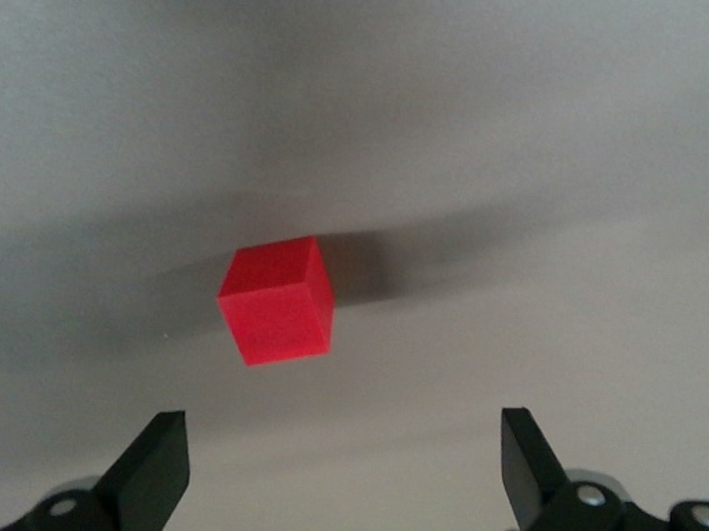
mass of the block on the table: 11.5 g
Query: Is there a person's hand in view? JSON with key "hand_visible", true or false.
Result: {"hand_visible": false}
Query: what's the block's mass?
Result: The block's mass is 11.5 g.
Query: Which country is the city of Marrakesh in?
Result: Morocco
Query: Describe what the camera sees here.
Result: A single red cube sits on a plain light grey surface, with soft shadows spreading out on either side of it. Two black gripper fingers with visible metal screws or pins poke in from the bottom left and bottom right corners. The cube isn't being held.
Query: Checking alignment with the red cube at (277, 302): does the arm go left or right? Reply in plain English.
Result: In this image, the red cube at (277, 302) sits on the gripper's left.
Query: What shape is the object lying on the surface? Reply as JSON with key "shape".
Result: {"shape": "cube"}
